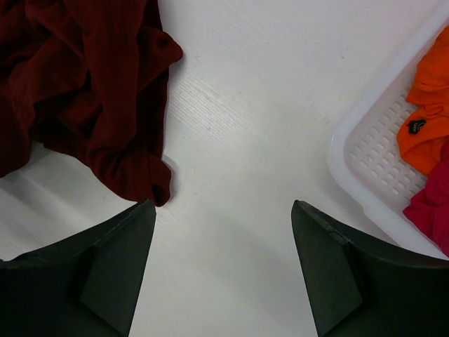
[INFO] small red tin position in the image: Not visible.
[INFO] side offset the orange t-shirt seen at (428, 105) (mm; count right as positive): 218
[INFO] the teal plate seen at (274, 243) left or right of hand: Not in frame.
